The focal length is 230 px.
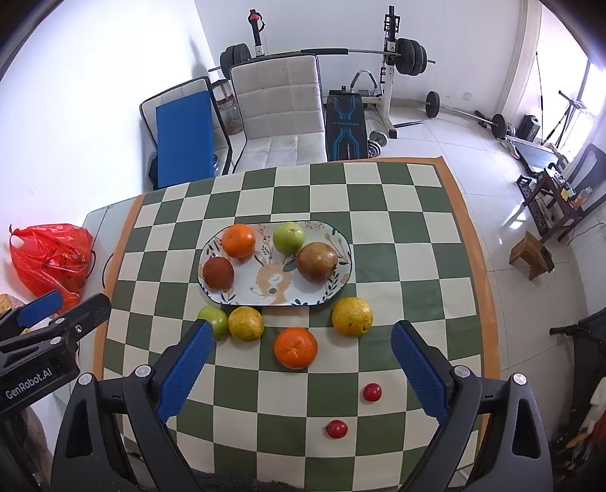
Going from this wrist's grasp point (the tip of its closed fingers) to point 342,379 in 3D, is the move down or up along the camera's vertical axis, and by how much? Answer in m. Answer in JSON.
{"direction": "down", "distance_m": 0.152}

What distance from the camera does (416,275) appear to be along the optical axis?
1.242 ft

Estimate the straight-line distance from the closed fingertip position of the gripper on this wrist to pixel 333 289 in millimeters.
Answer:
240

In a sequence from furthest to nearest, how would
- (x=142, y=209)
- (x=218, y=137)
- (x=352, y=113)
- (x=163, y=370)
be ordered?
(x=352, y=113), (x=218, y=137), (x=142, y=209), (x=163, y=370)

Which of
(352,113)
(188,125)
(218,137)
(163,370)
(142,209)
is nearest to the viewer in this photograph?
(163,370)

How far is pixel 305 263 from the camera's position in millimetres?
347

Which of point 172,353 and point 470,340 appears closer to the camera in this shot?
point 172,353

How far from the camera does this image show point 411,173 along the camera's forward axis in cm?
48.1

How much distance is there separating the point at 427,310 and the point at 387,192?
257 millimetres

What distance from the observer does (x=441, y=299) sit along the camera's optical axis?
35.3cm

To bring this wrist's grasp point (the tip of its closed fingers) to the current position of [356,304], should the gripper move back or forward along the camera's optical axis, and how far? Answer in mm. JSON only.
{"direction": "forward", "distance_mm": 187}

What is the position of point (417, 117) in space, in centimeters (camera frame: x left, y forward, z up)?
(-111.3, 172.9, 132.8)

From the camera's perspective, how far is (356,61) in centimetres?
142.3

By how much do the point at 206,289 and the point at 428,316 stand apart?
0.39 metres

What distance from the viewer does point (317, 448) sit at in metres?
0.27

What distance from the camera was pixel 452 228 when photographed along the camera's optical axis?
40.9cm

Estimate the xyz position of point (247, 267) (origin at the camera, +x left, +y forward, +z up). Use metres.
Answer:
(0.097, 0.414, -0.018)

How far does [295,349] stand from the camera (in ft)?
1.00

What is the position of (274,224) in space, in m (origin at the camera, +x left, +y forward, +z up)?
(0.049, 0.424, 0.060)

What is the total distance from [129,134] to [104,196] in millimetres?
345

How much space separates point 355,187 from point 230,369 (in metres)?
0.43

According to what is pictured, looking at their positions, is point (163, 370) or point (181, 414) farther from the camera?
point (181, 414)

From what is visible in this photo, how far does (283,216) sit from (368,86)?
193.3 centimetres

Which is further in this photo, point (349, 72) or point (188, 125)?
point (349, 72)

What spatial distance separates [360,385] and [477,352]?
223 millimetres

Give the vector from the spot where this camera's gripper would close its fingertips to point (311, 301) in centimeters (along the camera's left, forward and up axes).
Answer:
(-1.6, 22.9, -3.3)

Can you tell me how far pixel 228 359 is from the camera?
352 millimetres
